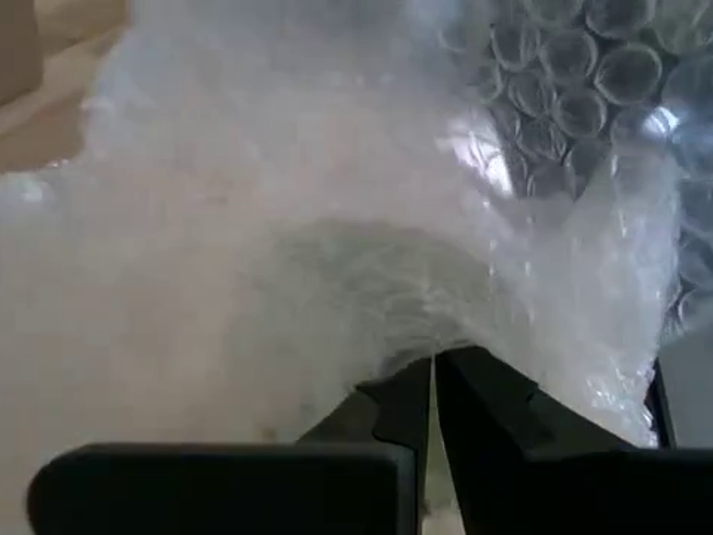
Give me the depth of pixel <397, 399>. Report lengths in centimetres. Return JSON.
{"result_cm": 7}
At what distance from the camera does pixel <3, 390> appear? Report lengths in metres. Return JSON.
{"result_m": 0.19}
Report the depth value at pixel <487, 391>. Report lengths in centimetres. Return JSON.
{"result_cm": 7}
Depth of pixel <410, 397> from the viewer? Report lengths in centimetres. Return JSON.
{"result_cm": 7}
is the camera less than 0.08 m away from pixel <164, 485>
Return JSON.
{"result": true}
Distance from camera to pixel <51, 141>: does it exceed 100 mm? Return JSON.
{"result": true}
